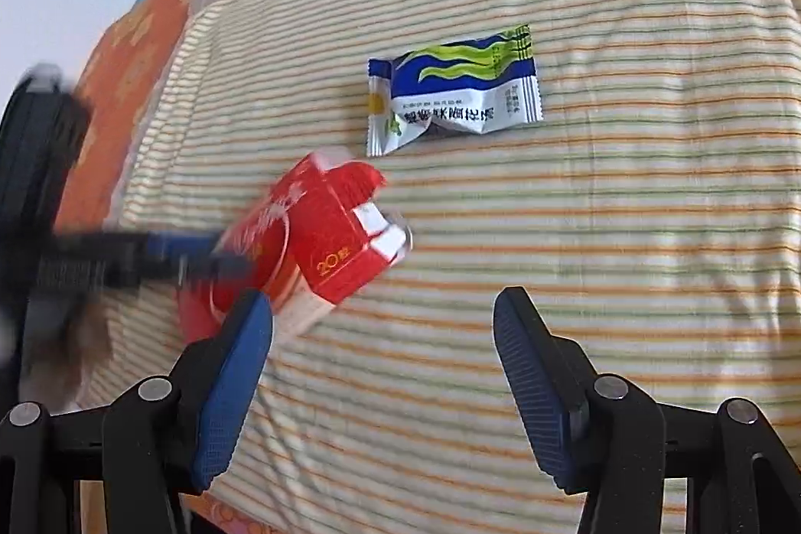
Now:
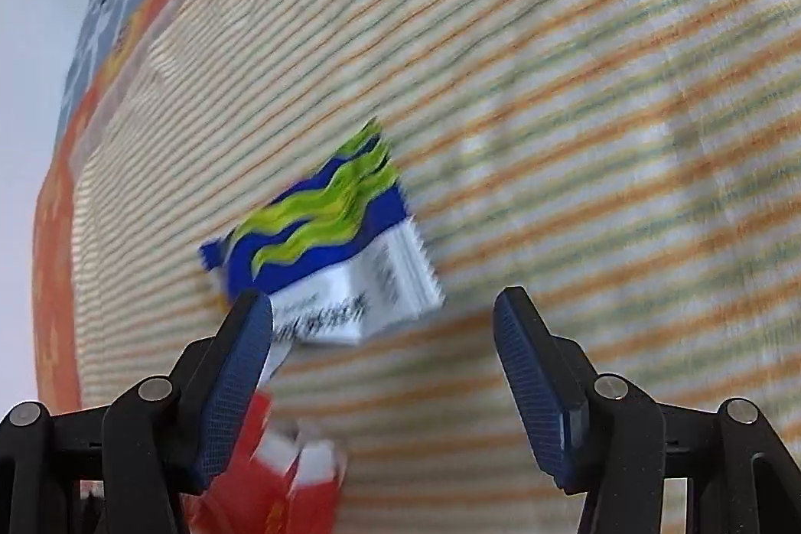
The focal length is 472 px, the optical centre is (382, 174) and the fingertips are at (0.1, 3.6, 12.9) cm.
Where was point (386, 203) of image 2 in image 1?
[523, 65]
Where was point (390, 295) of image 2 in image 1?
[513, 108]
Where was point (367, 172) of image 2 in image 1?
[514, 48]
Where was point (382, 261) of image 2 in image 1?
[512, 92]
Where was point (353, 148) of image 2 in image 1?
[508, 35]
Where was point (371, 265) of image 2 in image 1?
[503, 93]
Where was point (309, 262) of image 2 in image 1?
[461, 82]
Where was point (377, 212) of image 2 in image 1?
[516, 68]
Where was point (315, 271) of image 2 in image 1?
[464, 88]
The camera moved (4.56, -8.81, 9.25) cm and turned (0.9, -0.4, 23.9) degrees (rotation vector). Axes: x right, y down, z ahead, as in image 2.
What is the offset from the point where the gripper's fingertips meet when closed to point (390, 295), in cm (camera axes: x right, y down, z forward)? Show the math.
Same point in image 1: (513, 108)
Lens distortion: small
Without the rotation = (513, 108) rotated by (-0.9, 0.4, -23.9) degrees = (480, 67)
Parallax in y = 67 - 295 = -228 px
Pixels from centre = 67 - 174 = -107 px
Depth = (focal length * move down - pixels from centre * move ahead) / parallax = (472 * (-8.81) - (-107) * 9.25) / (-228) = (-4158.32 - (-989.75)) / (-228) = -3168.57 / (-228) = 13.9 cm
Right of the camera = (x - centre x) * depth / focal length = (390 - 382) * 13.9 / 472 = 0.2 cm
Down from the camera = (y - centre y) * depth / focal length = (295 - 174) * 13.9 / 472 = 3.6 cm
Offset = (right, down, depth) - fingertips = (0.2, 3.6, 13.9) - (0.1, 3.6, 12.9) = (0.1, 0.0, 1.0) cm
Would closing now pinch that exact spot? maybe
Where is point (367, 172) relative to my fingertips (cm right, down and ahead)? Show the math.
Same point in image 1: (514, 48)
Lens distortion: too large to triangulate
Depth ≈ 15.2 cm
Right of the camera = (x - centre x) * depth / focal length = (367 - 382) * 15.2 / 472 = -0.5 cm
Down from the camera = (y - centre y) * depth / focal length = (172 - 174) * 15.2 / 472 = -0.1 cm
Offset = (right, down, depth) - fingertips = (-0.5, -0.1, 15.2) - (0.1, 3.6, 12.9) = (-0.6, -3.7, 2.3) cm
Would closing now pinch that exact spot? no
